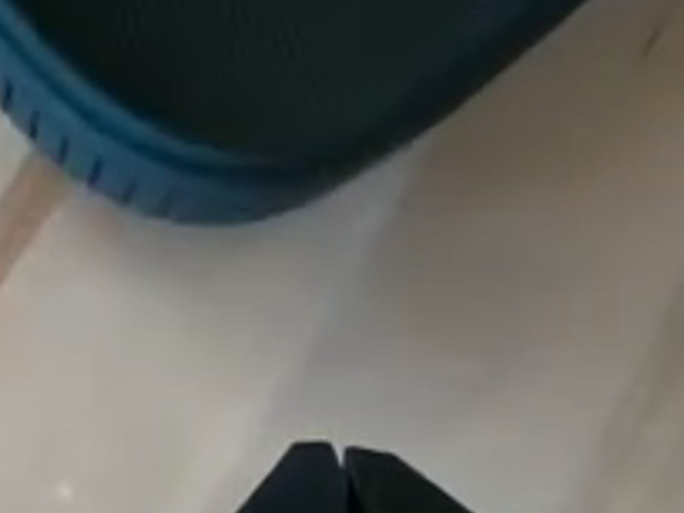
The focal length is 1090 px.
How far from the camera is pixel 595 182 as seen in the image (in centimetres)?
18.2

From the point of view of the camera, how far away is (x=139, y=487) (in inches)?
6.12

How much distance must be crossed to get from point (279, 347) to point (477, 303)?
32mm

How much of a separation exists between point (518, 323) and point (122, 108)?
0.07 m

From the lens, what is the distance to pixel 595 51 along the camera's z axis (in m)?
0.19

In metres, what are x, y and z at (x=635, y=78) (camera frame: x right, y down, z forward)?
(0.049, -0.029, 0.188)

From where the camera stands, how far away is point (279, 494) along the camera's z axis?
90 mm

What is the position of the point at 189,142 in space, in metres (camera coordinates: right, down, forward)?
(-0.020, -0.014, 0.139)

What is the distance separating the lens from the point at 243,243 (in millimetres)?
168

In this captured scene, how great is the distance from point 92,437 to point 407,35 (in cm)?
7.4

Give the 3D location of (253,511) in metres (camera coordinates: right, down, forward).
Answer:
(-0.007, 0.020, 0.086)

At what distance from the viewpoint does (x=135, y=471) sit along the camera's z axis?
15.6 centimetres

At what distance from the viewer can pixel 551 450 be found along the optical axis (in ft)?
0.55

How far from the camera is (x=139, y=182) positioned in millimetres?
142

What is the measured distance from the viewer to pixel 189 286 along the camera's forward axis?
16.4 centimetres

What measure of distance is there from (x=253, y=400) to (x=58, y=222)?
0.04 m
